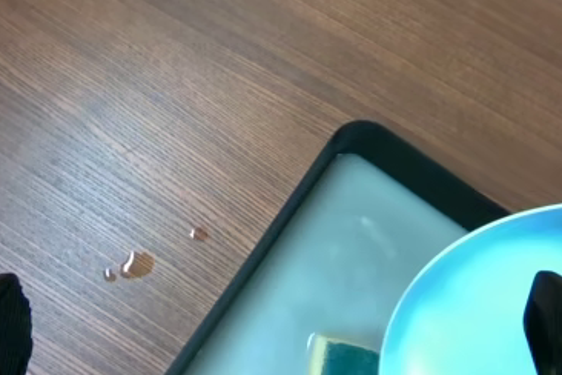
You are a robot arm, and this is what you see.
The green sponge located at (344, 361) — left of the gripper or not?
no
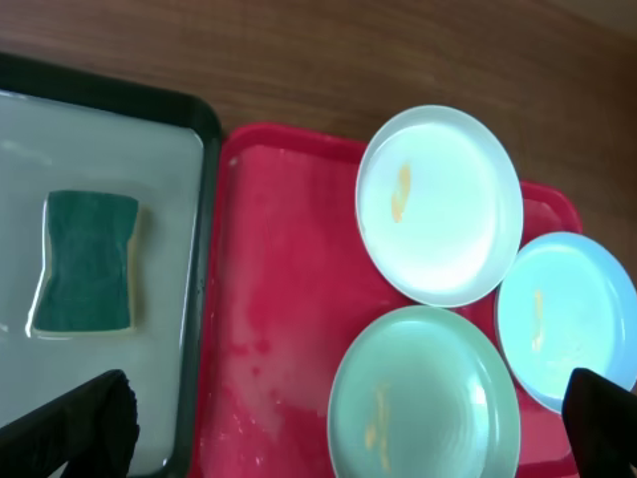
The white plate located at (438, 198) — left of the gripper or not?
no
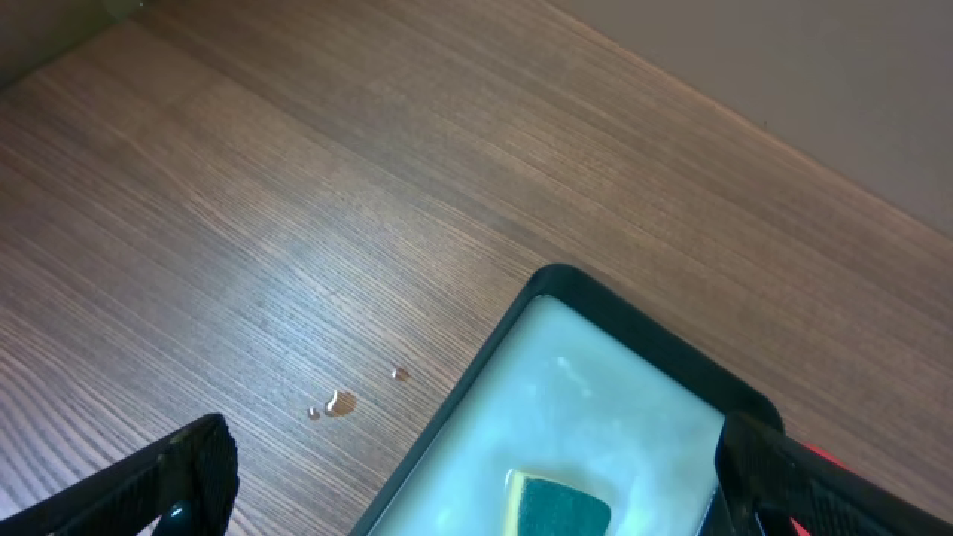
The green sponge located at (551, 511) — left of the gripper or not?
no
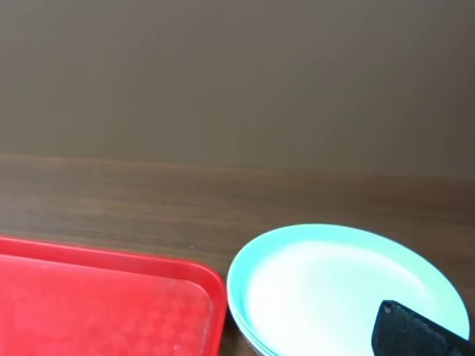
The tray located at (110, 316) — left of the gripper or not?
yes
